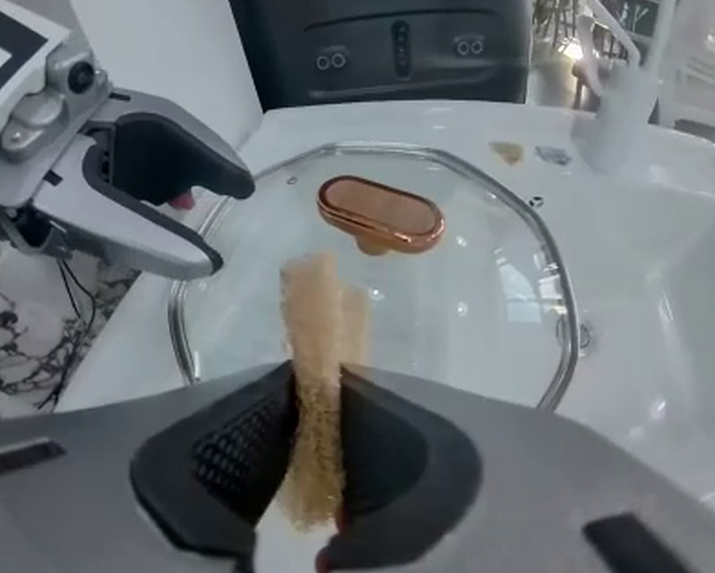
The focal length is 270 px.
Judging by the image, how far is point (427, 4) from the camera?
0.276 meters

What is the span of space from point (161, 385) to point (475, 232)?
285 mm

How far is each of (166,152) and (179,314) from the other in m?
0.119

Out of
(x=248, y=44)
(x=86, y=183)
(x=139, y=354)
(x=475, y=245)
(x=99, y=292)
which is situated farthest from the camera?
(x=99, y=292)

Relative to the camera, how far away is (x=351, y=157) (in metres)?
0.285

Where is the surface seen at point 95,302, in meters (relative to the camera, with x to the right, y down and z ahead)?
(-0.477, 0.056, 0.379)

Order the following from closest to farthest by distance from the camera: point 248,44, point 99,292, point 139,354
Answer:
point 139,354 → point 248,44 → point 99,292

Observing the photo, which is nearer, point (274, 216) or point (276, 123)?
point (274, 216)

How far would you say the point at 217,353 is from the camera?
19.6 centimetres

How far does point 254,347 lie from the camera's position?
21.0 centimetres

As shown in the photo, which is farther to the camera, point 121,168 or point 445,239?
point 445,239

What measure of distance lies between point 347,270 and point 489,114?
10.47 inches

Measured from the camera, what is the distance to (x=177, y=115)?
127mm

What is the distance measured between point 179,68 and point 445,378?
0.394 m

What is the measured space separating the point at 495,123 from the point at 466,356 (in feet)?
0.900

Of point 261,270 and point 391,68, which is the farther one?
point 391,68

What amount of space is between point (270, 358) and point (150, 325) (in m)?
0.096

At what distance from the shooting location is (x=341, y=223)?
0.493 feet

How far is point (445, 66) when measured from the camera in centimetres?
36.2

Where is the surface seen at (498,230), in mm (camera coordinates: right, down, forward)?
(132, -47, 241)

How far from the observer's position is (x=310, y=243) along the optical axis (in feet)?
0.874

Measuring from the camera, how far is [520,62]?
14.80 inches

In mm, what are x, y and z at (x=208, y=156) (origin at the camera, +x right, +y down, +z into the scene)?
(-95, -82, 145)
